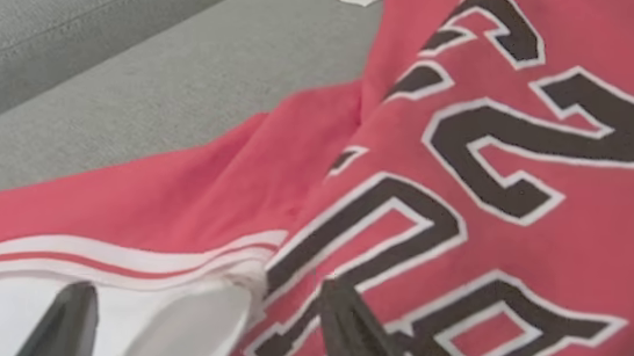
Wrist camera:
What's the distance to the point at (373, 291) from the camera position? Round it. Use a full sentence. The point at (373, 291) appears at a camera distance of 5 inches.
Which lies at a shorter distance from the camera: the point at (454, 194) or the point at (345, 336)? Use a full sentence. Comparing how far the point at (454, 194) and the point at (345, 336) are from the camera, the nearer is the point at (345, 336).
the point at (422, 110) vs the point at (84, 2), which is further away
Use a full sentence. In this photo, of the point at (422, 110) and the point at (84, 2), the more distant one is the point at (84, 2).
